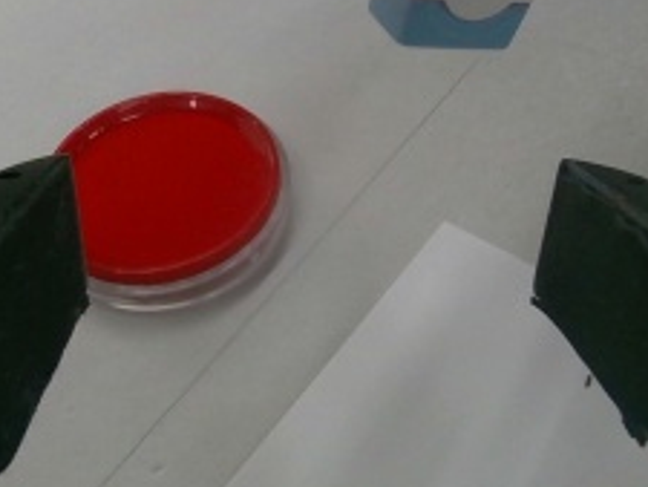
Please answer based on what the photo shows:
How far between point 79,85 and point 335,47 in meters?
0.102

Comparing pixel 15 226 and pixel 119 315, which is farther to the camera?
pixel 119 315

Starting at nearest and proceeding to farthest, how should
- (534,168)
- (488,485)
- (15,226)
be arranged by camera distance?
1. (15,226)
2. (488,485)
3. (534,168)

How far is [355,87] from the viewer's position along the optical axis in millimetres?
234

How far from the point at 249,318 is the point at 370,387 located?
39mm

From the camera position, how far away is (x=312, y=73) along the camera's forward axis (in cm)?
23.9

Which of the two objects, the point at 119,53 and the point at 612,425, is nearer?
the point at 612,425

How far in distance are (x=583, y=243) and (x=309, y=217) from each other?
0.125 m

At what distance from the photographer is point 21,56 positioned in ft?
0.820

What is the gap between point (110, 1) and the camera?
0.887 feet

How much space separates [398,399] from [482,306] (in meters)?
0.037

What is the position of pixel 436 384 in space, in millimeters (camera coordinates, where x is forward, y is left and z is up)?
(166, -29, -37)

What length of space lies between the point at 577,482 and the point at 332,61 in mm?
166

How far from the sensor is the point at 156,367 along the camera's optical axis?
0.169m

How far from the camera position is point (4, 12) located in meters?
0.268

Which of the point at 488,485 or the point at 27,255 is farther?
the point at 488,485

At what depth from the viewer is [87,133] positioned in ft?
0.662

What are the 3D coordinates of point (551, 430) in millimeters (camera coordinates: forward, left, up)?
(158, -56, -46)

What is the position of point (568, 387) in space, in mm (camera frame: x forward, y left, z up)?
(165, -62, -37)

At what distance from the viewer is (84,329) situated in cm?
17.6

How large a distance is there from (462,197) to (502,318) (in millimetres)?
44

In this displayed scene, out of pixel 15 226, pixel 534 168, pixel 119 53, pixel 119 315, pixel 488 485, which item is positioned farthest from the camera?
pixel 119 53

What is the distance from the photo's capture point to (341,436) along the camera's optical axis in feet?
0.517
